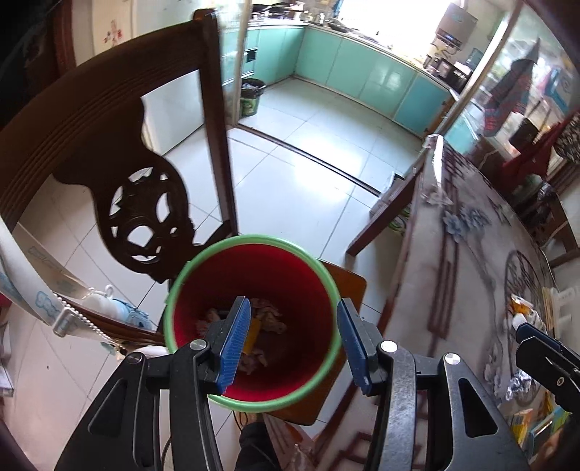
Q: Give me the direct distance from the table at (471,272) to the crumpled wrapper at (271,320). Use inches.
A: 15.8
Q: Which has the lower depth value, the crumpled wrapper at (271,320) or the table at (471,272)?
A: table
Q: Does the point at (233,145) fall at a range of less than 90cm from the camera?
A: no
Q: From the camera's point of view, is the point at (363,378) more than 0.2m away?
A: no
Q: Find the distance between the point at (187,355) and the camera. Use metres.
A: 0.070
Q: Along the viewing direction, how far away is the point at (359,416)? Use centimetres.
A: 17.7
